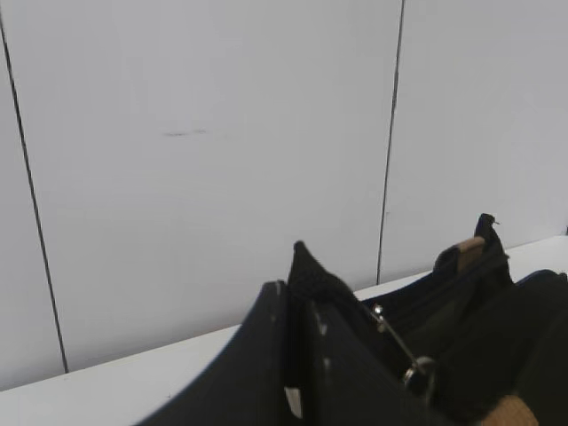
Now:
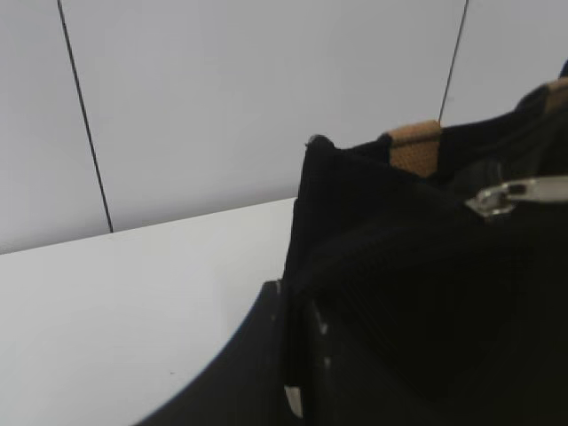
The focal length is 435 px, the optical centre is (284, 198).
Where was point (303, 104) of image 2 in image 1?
[249, 234]
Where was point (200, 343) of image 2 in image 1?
out of view
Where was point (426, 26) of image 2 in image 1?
[351, 164]
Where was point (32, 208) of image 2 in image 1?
out of view
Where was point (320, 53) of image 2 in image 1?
[261, 191]
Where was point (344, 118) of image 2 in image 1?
[287, 244]
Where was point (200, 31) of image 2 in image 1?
[150, 180]
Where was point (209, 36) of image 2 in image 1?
[159, 184]
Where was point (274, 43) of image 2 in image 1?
[219, 186]
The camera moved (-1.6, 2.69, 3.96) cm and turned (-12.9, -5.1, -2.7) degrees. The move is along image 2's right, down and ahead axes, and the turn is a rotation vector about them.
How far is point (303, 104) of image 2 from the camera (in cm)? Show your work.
Match in image 1: (249, 234)
Lens distortion: small
Without the rotation = (249, 234) rotated by (12.9, 5.1, 2.7) degrees = (288, 135)
Parallax in y = 135 - 104 = 31 px
Pixels from centre = 135 - 198 = -63 px
Depth = (focal length * move down - pixels from centre * move ahead) / parallax = (435 * 2.69 - (-63) * 3.96) / 31 = (1170.15 - (-249.48)) / 31 = 1419.63 / 31 = 45.8 cm
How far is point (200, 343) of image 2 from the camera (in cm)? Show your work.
Match in image 1: out of view, so can't triangulate
Depth by eye: about 32.2 cm
